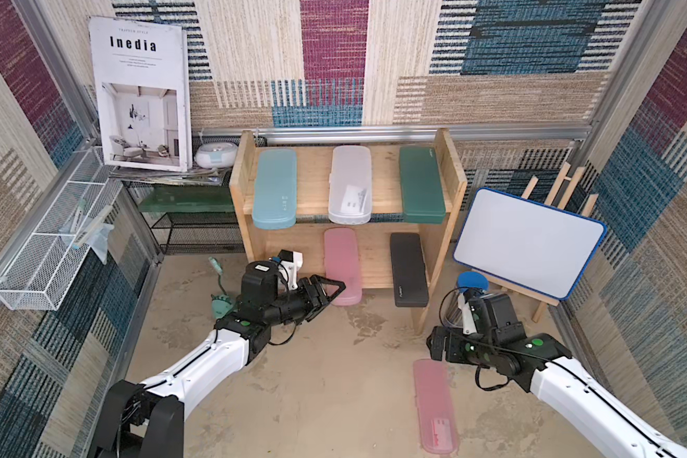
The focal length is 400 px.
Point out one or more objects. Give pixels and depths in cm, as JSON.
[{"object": "translucent white pencil case", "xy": [349, 189], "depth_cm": 70.4}, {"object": "dark green pencil case", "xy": [422, 202], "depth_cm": 69.4}, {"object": "black wire mesh rack", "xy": [177, 231], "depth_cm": 121.3}, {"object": "Inedia magazine", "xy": [143, 82], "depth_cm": 78.1}, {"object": "small whiteboard on easel", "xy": [525, 248], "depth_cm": 108.0}, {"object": "teal giraffe desk lamp", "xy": [216, 266], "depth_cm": 86.9}]
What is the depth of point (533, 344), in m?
0.58
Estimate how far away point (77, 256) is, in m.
0.75
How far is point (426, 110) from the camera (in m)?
0.94
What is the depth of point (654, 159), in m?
0.80
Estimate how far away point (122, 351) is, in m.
1.07
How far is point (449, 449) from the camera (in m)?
0.84
